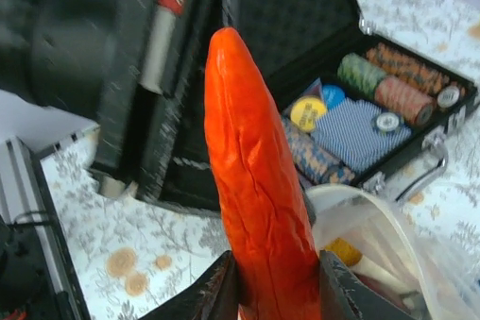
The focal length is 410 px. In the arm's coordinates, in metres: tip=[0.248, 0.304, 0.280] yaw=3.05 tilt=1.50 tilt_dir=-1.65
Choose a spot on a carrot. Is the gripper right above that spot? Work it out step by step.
Carrot: at (259, 196)
Spot straight below the gripper: (278, 260)
Gap right in the picture ≈ 0.002 m
Gap up in the picture ≈ 0.000 m
Picture right, in the arm's axes = (cos(yaw), sin(yaw)) = (cos(3.05), sin(3.05)) = (-0.996, 0.091)
Picture up, in the arm's axes = (-sin(yaw), cos(yaw)) = (-0.091, -0.996)
Move = gap right × picture right + gap up × picture up = 0.002 × (-0.996, 0.091) + 0.000 × (-0.091, -0.996) = (-0.002, 0.000) m
New position = tip + move = (0.248, 0.304) + (-0.002, 0.000) = (0.246, 0.304) m
Length of the move = √((-0.002)² + 0.000²) = 0.002 m
Lined up (within 0.02 m)? 0.002 < 0.02, so yes
